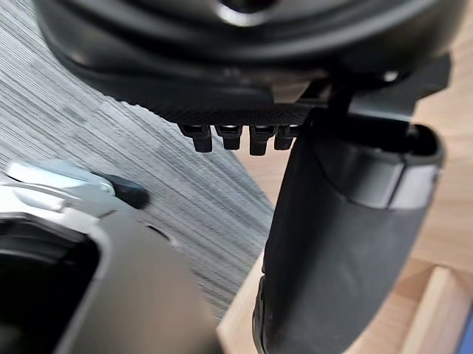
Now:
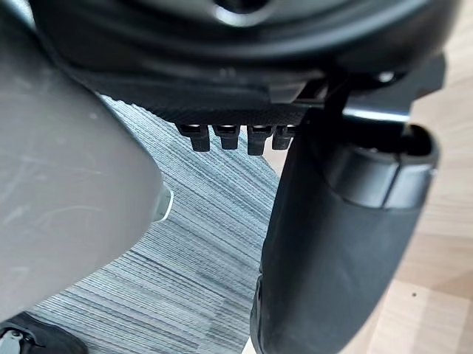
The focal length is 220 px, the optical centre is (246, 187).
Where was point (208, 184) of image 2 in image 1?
[192, 186]
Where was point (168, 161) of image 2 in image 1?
[155, 165]
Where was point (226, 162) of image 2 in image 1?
[209, 167]
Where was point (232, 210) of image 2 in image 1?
[213, 210]
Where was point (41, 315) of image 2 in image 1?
hidden
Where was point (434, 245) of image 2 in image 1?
hidden
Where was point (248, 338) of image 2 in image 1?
[220, 321]
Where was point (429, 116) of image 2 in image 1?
hidden
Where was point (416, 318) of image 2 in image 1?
hidden
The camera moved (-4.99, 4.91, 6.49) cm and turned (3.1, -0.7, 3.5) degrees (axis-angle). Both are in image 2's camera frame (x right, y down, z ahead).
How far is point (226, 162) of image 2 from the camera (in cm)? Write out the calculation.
Same point in image 1: (209, 167)
Lens distortion: small
With the camera's turn undone = (209, 167) rotated by (-3.1, 0.7, -3.5) degrees = (211, 181)
Parallax in y = 181 − 162 = 19 px
Pixels from centre = 181 − 187 = -6 px
Depth = (focal length × move down − pixels from centre × move ahead) / parallax = (220 × 4.91 − (-6) × 6.49) / 19 = (1080.2 − (-38.94)) / 19 = 1119.14 / 19 = 58.9 cm
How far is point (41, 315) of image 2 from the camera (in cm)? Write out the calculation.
Same point in image 1: hidden, so can't triangulate
Depth by eye ≈ 41.6 cm
